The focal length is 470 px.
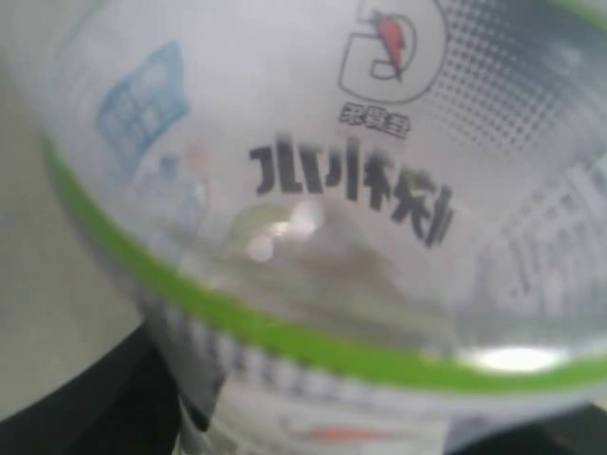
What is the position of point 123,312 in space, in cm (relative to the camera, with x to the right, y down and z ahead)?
(-6.1, 3.5, 16.2)

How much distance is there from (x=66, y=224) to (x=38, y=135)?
0.044 m

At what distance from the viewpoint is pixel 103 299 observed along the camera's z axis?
0.534 ft

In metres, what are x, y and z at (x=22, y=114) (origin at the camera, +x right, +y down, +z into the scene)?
(-0.115, -0.039, 0.194)

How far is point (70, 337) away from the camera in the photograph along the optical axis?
15.3cm

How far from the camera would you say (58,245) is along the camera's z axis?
16.9cm

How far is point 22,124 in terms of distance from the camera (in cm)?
19.2

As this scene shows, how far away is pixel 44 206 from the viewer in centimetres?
17.6

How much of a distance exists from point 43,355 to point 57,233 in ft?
0.149

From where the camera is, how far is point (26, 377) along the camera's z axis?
0.142m

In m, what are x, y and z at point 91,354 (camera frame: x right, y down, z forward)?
(-0.068, 0.047, 0.151)

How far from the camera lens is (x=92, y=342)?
6.04 inches

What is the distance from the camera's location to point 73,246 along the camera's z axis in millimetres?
171

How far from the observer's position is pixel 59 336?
152 millimetres
